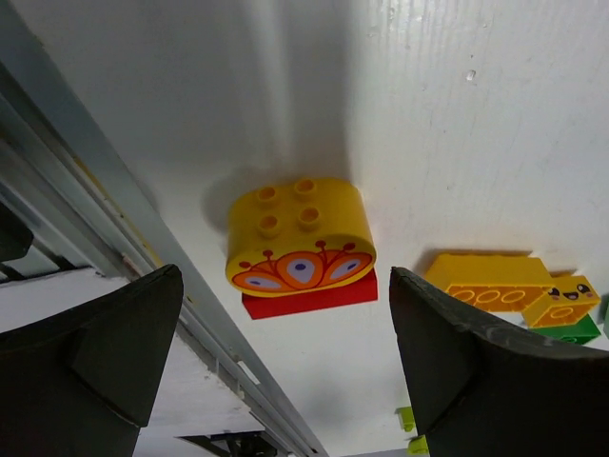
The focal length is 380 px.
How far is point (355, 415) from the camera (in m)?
0.484
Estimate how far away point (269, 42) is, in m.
0.116
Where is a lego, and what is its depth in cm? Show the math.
Location: (299, 235)
Opposite edges: (228, 248), (367, 225)
Size in pixels = √((367 − 228)² + (248 − 225)²) = 141 px
Physical size ≈ 5.7 cm
Depth = focal length × physical size / size in pixels = 380 × 5.7 / 141 = 15.4 cm
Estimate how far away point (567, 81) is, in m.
0.133
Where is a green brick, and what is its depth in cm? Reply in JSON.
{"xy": [578, 333], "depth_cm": 26.5}
